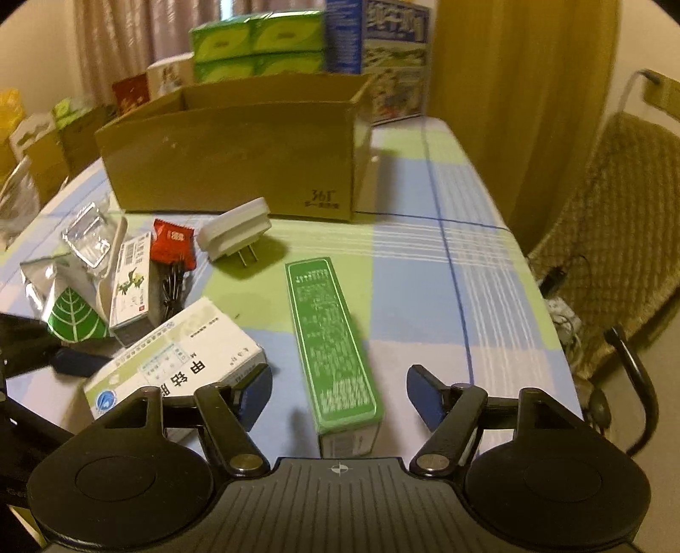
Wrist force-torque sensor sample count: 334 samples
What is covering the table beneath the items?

A checked tablecloth

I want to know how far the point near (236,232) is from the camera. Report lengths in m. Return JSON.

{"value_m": 0.253}

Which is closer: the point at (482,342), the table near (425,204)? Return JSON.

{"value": "point at (482,342)"}

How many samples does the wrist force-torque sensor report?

334 samples

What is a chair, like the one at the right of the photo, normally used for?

Sitting on

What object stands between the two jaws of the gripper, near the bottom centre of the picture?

A green box

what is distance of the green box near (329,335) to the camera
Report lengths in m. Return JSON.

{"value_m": 0.157}

